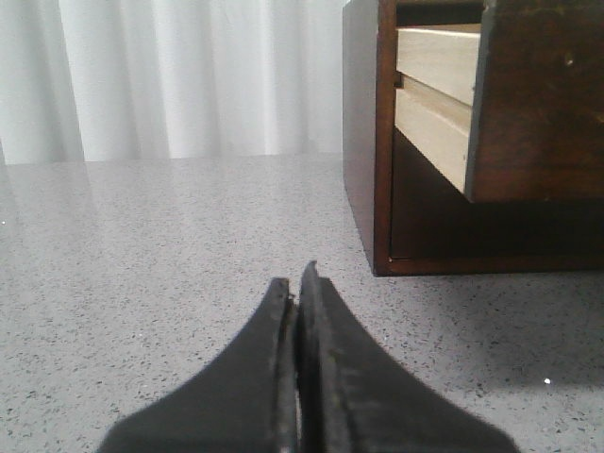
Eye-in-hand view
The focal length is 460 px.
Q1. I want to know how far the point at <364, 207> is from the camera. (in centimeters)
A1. 38.6cm

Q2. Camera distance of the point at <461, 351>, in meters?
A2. 0.263m

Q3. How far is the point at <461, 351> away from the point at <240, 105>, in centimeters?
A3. 55.3cm

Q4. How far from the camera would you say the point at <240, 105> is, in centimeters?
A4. 72.5cm

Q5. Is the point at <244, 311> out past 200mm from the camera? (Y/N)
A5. Y

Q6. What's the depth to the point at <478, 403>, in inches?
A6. 8.9in

